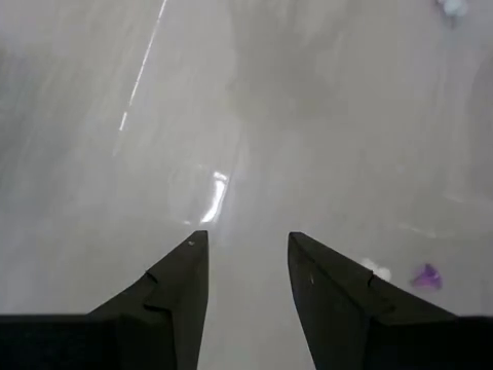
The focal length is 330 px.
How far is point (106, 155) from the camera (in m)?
0.246
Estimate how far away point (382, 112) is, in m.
0.300
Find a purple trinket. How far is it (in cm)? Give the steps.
Location: (425, 276)
Opposite edges: (419, 272), (439, 289)
Span in pixels = √((439 - 419)² + (289 - 272)²) = 26 px
Real span ≈ 2.4 cm
Distance = focal length × real span / span in pixels = 330 × 2.4 / 26 = 30.5 cm
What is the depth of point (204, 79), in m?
0.269
